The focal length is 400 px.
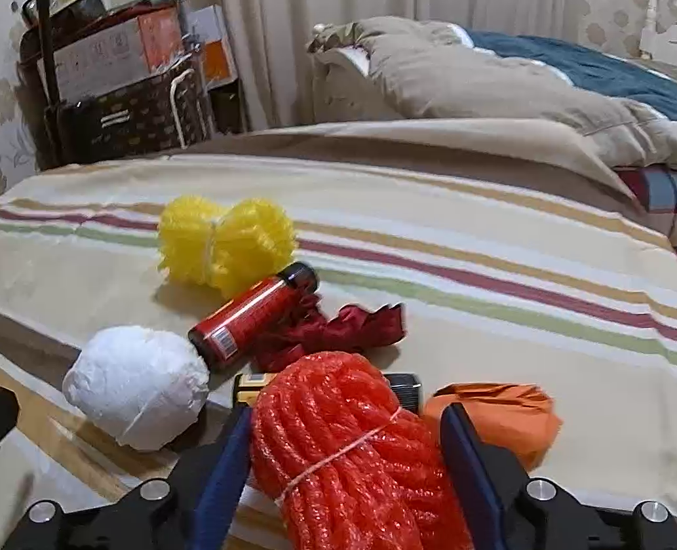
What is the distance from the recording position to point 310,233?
0.26 m

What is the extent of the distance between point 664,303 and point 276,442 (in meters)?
0.24

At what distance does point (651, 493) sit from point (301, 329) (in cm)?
17.0

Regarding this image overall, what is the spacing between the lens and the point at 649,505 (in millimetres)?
56

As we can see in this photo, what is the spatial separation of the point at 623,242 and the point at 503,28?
2149 millimetres

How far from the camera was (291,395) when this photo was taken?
0.11 m

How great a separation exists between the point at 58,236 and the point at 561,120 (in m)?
0.51

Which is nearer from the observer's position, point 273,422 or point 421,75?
point 273,422

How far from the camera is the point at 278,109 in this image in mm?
1865

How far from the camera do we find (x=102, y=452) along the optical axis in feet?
0.48

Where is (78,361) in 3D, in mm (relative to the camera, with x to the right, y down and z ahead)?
(-108, 33, 139)

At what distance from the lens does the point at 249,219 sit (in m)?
0.19

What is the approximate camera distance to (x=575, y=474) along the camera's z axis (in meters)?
0.12

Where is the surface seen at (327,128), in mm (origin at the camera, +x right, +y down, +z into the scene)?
(-11, -140, 368)

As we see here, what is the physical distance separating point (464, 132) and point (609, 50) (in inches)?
101.16

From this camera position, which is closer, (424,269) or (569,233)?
(424,269)

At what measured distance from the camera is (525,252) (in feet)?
0.78

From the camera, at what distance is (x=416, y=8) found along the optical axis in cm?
159.9

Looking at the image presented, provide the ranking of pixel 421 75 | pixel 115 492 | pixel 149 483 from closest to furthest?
pixel 149 483 < pixel 115 492 < pixel 421 75

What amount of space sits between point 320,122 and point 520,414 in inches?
66.79

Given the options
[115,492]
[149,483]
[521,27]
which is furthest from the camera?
[521,27]

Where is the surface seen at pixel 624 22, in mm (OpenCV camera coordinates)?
(1723, -1626, 1657)

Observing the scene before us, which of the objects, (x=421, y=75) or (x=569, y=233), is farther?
(x=421, y=75)
